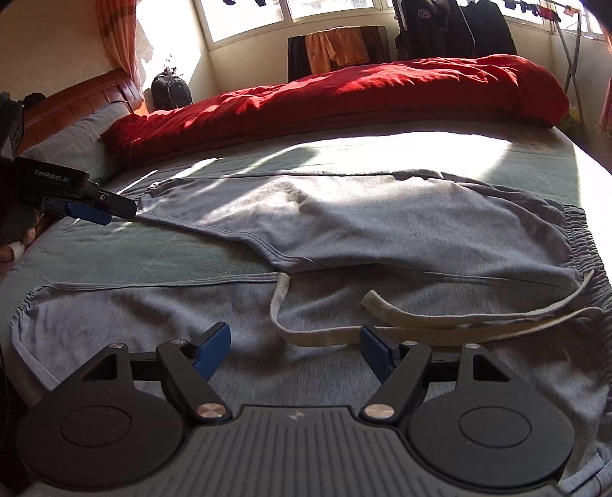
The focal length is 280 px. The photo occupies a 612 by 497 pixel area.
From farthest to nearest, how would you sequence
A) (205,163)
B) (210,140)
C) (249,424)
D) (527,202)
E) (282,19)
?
1. (282,19)
2. (210,140)
3. (205,163)
4. (527,202)
5. (249,424)

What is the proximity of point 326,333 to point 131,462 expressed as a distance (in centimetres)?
19.4

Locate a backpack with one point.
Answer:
[170,90]

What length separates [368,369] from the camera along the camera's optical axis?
199mm

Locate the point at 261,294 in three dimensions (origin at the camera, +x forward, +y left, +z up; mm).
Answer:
(289, 37, -32)

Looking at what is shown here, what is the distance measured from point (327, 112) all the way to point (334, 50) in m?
1.101

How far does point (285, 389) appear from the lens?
0.203 m

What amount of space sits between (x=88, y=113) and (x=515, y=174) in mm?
1691

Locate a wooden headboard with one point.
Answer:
[77,99]

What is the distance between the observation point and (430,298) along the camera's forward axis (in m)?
0.225

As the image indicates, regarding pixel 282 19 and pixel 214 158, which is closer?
pixel 214 158

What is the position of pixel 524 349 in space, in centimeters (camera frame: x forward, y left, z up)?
(16.2, -17.8, -6.8)

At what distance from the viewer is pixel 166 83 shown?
1.499 meters

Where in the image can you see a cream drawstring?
(402, 333)

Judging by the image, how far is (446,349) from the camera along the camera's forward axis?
0.192m

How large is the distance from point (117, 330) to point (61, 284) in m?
0.268

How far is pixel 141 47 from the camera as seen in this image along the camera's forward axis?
1329 millimetres

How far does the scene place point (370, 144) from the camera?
561mm

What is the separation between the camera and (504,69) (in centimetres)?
51.4

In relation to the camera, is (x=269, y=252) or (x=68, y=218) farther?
(x=68, y=218)

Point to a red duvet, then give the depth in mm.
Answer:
(344, 99), 675 mm
